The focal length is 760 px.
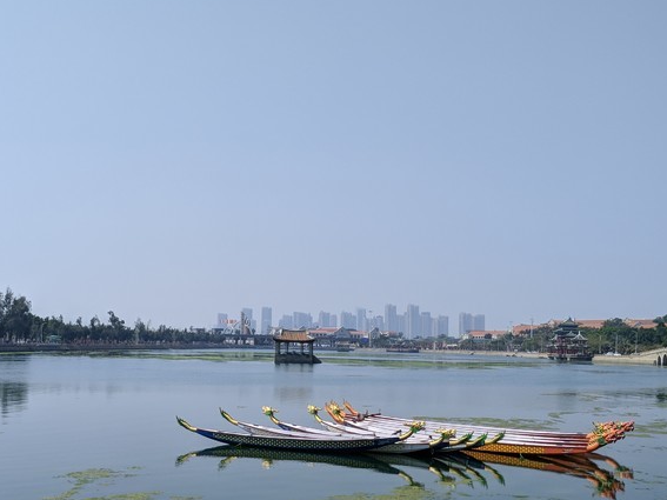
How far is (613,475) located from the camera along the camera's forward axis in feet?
79.1

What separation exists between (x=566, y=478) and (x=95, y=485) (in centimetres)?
1397

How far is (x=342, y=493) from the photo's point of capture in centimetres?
2030

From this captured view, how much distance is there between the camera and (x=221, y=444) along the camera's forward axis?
27990 millimetres

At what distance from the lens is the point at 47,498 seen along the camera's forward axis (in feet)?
57.9

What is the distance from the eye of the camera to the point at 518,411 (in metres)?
45.7

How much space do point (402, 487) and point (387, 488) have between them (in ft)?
1.65

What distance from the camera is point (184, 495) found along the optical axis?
746 inches

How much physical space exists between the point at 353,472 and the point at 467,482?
3512mm

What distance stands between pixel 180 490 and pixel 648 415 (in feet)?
107

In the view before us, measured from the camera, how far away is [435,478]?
23.2 meters

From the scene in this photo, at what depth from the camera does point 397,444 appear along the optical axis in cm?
2626

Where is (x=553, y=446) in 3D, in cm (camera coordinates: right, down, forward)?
(743, 680, 2696)

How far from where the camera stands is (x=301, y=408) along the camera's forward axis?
46092 millimetres

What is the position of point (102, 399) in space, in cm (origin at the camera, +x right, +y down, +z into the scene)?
(-1454, 948, 4630)

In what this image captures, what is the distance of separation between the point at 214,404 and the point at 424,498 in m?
27.6

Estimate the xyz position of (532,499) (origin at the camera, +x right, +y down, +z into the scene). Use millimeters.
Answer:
(5135, 6583, 20453)
